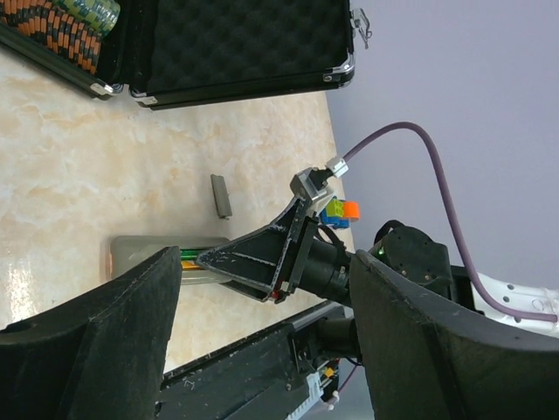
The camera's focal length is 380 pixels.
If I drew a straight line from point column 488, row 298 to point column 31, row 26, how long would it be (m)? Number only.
0.486
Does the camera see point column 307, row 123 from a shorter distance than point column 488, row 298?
no
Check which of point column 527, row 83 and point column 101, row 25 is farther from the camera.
point column 527, row 83
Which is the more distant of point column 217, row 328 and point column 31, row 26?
point column 217, row 328
